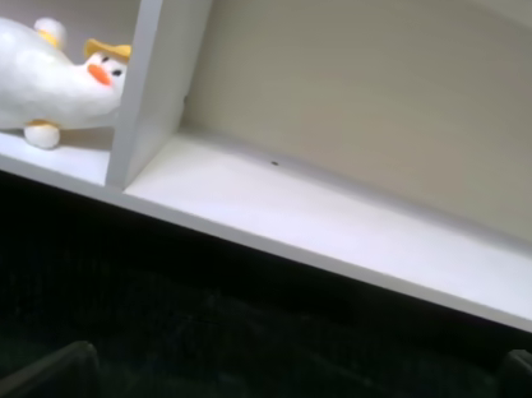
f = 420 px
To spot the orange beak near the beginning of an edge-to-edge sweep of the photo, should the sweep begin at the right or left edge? left
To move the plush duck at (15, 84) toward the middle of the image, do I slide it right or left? right
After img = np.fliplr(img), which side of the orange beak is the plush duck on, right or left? right
